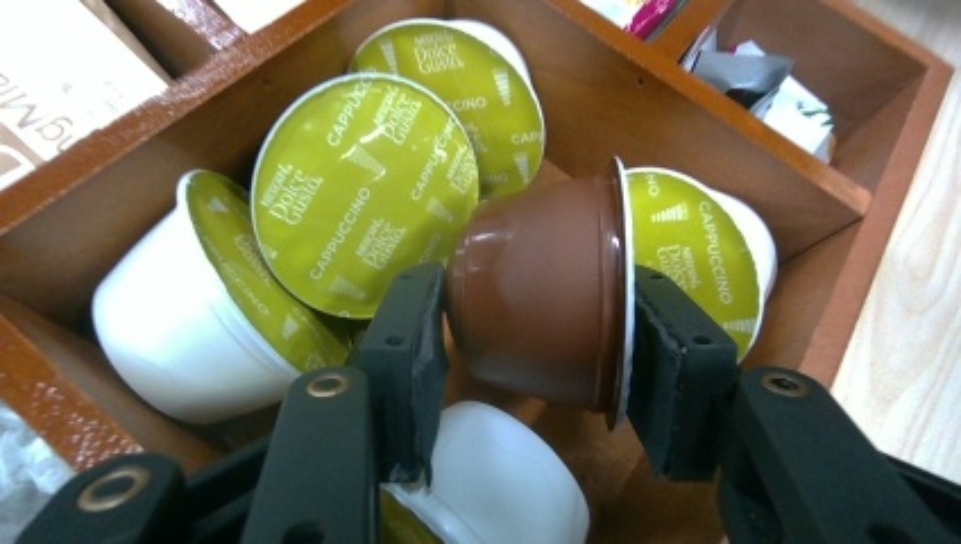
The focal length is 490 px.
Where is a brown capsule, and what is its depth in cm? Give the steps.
Position in the image: (542, 298)
Endpoints: (445, 292), (633, 292)
Apparent span = 633 - 445 = 188 px
Physical span ≈ 3.2 cm
Depth = focal length * physical span / apparent span = 490 * 3.2 / 188 = 8.3 cm
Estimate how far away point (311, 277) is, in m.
0.10
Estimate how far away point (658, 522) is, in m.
0.10
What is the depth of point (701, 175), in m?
0.13
